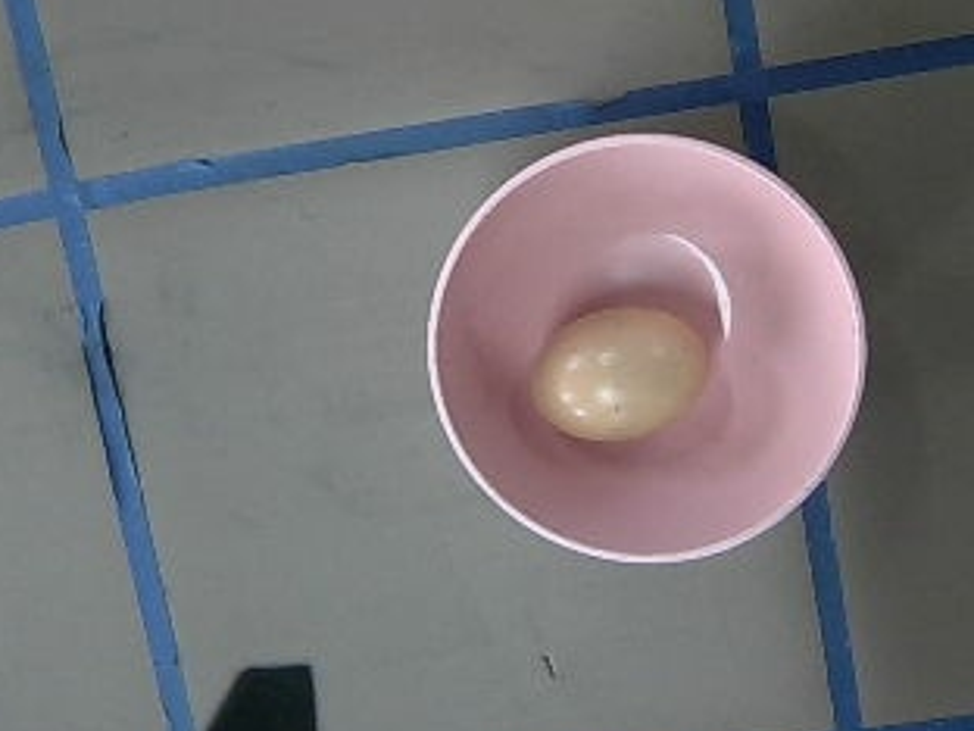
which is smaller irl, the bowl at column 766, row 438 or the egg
the egg
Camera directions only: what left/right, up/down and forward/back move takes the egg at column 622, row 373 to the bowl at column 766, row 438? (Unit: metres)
right: 0.047 m, down: 0.023 m, forward: 0.009 m
